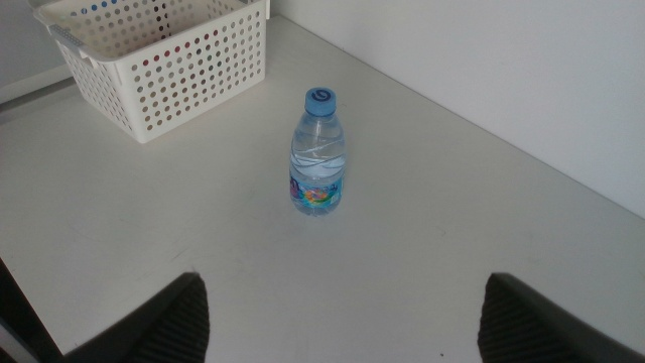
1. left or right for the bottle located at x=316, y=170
Left.
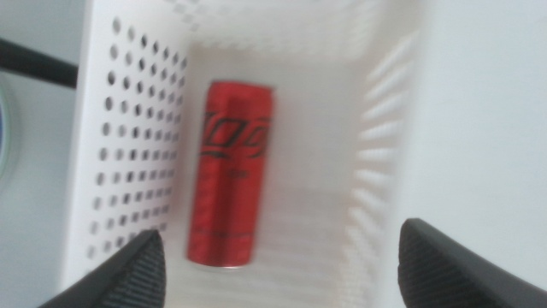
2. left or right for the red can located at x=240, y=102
Left.
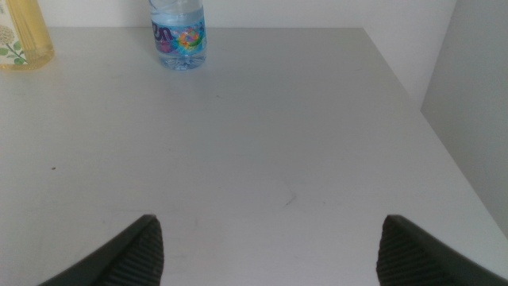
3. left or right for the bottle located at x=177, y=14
Left.
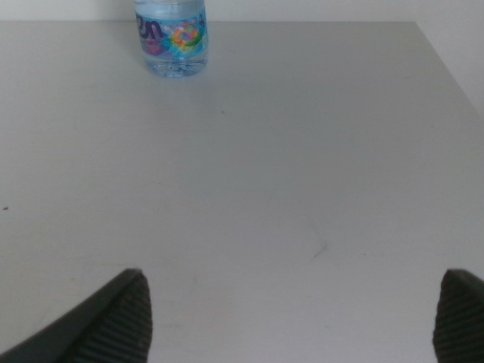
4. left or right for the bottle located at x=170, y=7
Left.
